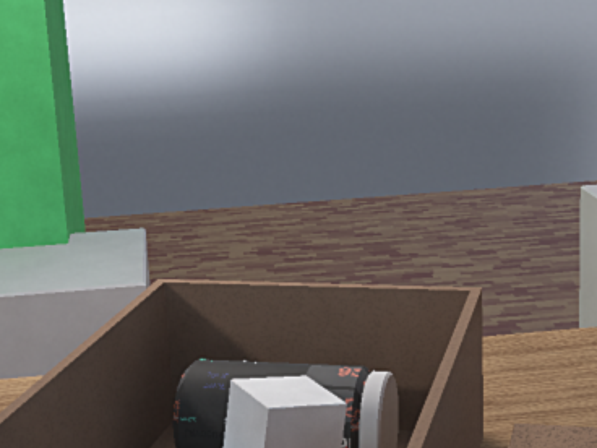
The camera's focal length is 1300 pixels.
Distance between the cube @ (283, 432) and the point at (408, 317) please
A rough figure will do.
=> approx. 26 cm
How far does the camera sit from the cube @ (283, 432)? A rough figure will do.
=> approx. 76 cm
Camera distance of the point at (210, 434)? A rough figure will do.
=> approx. 92 cm
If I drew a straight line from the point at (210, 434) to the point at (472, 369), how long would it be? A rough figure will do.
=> approx. 19 cm
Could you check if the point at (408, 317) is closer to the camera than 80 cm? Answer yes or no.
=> no
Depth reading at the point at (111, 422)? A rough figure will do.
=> approx. 94 cm
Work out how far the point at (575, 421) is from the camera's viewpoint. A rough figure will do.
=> approx. 103 cm
